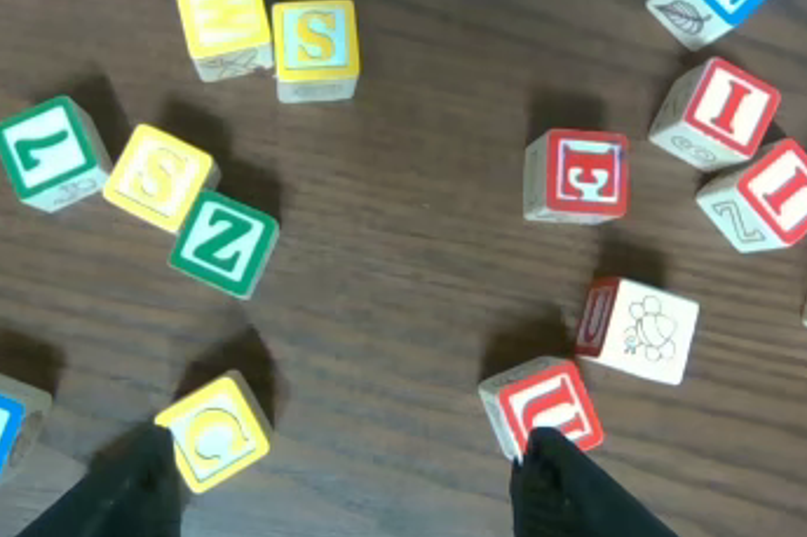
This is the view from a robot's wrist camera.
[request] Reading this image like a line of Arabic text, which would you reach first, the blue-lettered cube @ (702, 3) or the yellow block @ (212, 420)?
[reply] the blue-lettered cube
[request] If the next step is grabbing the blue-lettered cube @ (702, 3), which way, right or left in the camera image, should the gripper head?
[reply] right
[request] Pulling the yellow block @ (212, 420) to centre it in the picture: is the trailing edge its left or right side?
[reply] left
